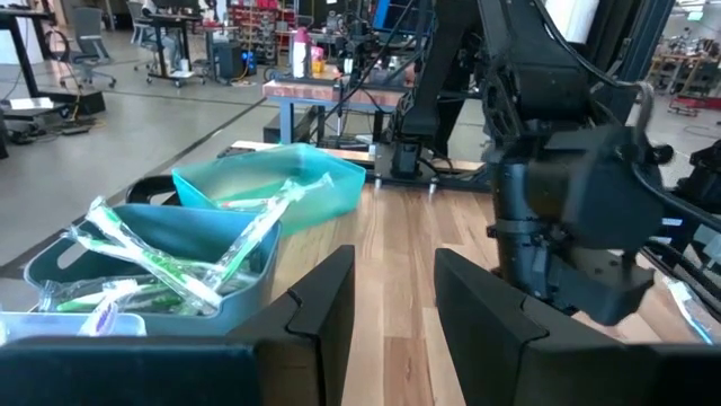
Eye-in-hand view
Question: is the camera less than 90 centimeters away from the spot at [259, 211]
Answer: yes

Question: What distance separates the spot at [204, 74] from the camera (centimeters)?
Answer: 586 centimeters

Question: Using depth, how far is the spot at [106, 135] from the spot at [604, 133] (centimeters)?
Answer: 430 centimeters

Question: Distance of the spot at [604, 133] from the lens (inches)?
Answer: 9 inches

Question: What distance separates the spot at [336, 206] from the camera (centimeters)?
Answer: 60 centimeters

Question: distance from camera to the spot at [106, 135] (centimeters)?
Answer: 354 centimeters

